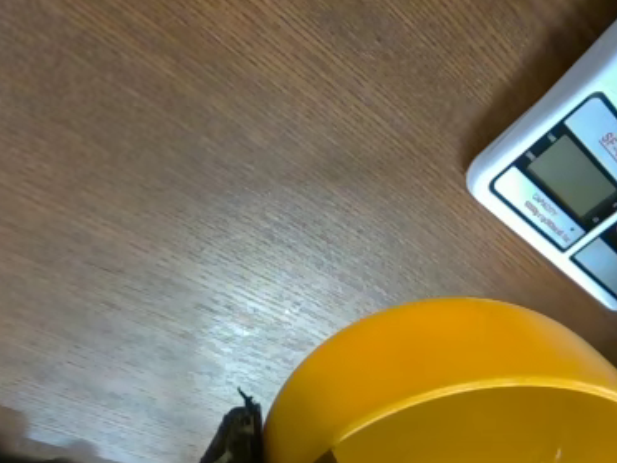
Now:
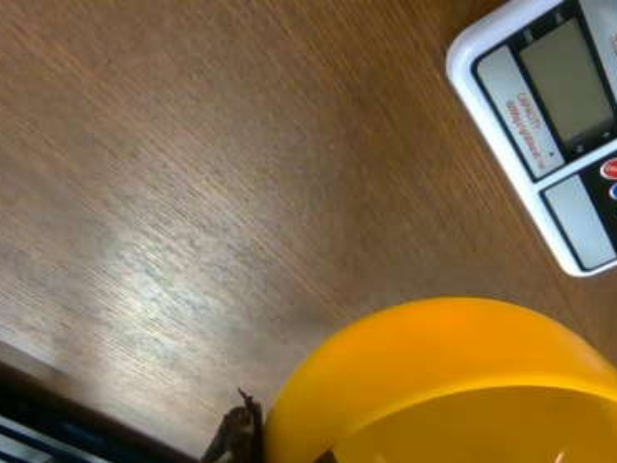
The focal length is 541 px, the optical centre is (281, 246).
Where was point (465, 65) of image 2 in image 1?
[483, 185]
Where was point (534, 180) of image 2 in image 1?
[563, 250]
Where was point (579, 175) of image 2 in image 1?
[600, 237]
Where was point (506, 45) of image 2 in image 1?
[514, 166]
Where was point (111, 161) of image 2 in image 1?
[213, 316]
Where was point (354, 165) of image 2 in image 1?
[407, 271]
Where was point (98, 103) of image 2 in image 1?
[197, 279]
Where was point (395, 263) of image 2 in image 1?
hidden
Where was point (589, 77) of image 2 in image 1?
[588, 169]
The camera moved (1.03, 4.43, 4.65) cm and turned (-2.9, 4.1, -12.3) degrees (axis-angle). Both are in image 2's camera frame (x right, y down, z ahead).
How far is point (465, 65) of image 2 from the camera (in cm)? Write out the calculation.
Match in image 1: (483, 185)
Lens distortion: small
With the camera's turn undone = (483, 185) rotated by (2.9, -4.1, 12.3) degrees = (452, 199)
Shift in y = 199 - 65 = 134 px
Pixels from centre = 199 - 246 = -47 px
Depth = (focal length * move down - pixels from centre * move ahead) / shift = (541 * 4.43 - (-47) * 4.65) / 134 = (2396.63 - (-218.55)) / 134 = 2615.18 / 134 = 19.5 cm
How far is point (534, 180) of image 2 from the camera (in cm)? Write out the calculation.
Match in image 1: (563, 250)
Lens distortion: small
With the camera's turn undone = (563, 250) rotated by (2.9, -4.1, 12.3) degrees = (511, 277)
Shift in y = 277 - 180 = 97 px
Pixels from centre = 277 - 246 = 31 px
Depth = (focal length * move down - pixels from centre * move ahead) / shift = (541 * 4.43 - 31 * 4.65) / 97 = (2396.63 - 144.15) / 97 = 2252.48 / 97 = 23.2 cm
